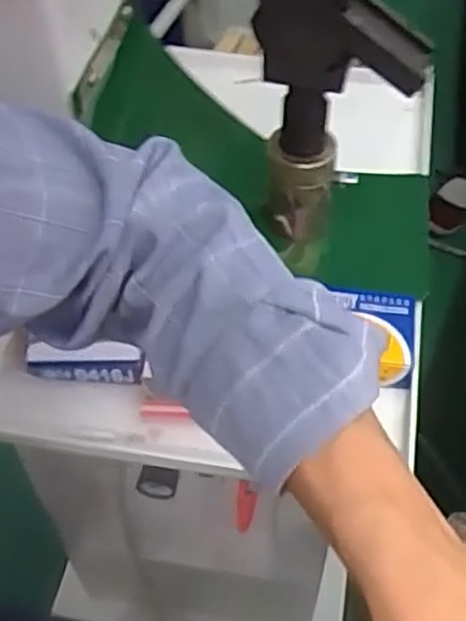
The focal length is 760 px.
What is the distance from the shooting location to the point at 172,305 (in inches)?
12.72

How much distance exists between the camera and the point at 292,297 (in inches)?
12.34

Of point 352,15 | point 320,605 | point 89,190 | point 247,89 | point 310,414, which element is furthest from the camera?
point 320,605

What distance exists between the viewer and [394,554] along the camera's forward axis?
0.866 feet

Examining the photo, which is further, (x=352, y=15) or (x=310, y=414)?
(x=352, y=15)

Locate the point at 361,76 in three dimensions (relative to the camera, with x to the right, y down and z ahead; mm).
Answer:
(141, -257, 831)

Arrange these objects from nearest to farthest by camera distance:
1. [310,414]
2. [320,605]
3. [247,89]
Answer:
1. [310,414]
2. [247,89]
3. [320,605]

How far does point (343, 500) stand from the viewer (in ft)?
0.899

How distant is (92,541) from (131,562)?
52 millimetres

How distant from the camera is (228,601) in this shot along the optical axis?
100.0 cm

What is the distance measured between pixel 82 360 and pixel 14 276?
27.4 centimetres

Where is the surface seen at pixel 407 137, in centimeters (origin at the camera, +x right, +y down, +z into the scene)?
(19.5, -19.4, 84.4)

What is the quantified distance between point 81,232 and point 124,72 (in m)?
0.439

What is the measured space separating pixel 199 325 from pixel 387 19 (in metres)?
0.336

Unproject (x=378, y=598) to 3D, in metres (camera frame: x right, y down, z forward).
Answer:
(0.051, 0.100, 0.262)

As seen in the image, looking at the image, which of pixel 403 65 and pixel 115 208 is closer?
pixel 115 208

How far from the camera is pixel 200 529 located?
86.9 cm

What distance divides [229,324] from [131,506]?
61.9cm

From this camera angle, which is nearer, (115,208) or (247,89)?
(115,208)

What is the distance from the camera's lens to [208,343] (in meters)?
0.312

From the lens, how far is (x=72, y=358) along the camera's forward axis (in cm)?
57.3

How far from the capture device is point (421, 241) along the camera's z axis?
2.430 ft

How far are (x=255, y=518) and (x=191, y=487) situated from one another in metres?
0.080
